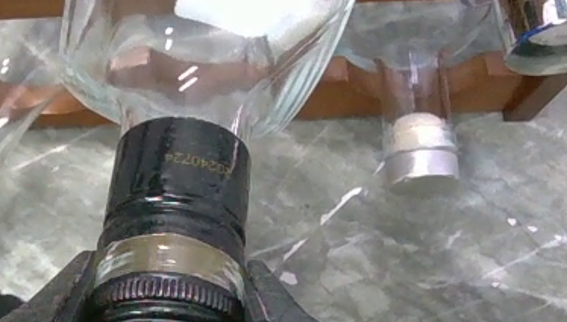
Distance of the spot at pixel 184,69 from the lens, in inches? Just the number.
5.7
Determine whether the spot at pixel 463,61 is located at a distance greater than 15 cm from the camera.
Yes.
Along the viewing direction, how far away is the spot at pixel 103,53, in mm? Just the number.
151
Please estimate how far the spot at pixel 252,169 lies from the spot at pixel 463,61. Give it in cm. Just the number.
12.5
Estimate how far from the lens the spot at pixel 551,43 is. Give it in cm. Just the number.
20.0
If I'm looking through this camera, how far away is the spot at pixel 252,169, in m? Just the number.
0.365
